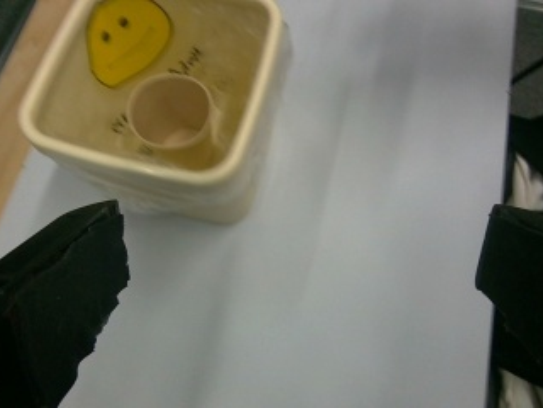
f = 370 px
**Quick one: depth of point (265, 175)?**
38.9 centimeters

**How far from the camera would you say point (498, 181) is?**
38.0 centimeters

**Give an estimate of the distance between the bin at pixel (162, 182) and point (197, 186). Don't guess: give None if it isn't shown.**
2.6 centimeters

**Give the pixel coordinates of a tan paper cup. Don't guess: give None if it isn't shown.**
(168, 109)

